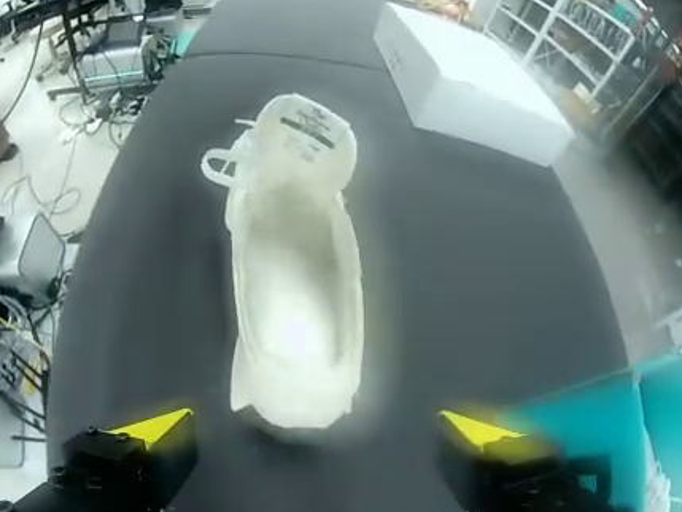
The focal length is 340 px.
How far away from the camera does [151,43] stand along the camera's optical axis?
1398 mm

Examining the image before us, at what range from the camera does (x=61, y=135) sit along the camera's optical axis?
1.278 meters

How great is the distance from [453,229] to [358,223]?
0.383ft

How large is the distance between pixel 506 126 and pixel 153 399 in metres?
0.577

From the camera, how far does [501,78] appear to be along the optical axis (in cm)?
46.6

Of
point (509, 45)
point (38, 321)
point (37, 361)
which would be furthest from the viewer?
point (509, 45)

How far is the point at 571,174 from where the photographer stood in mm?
2131

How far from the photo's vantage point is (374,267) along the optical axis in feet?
1.053

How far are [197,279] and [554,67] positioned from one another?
4.281 m

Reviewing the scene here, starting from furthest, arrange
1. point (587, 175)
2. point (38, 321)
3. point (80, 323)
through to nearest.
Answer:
point (587, 175) → point (38, 321) → point (80, 323)

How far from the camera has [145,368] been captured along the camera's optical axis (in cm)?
22.2

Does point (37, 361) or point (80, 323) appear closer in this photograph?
point (80, 323)

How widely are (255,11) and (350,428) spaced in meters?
0.882

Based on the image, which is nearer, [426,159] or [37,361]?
[426,159]

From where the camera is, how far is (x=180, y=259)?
0.912 feet

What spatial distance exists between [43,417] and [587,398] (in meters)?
1.141

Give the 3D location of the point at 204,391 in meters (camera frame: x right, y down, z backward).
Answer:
(-0.104, 0.102, -0.226)

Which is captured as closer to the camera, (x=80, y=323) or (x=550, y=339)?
(x=80, y=323)

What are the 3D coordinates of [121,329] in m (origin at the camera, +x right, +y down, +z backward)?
(-0.183, 0.057, -0.232)

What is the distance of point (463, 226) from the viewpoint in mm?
382

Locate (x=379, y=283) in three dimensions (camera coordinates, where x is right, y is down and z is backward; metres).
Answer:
(0.036, 0.026, -0.312)

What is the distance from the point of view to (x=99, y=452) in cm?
5.3

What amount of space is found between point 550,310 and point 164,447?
0.418m
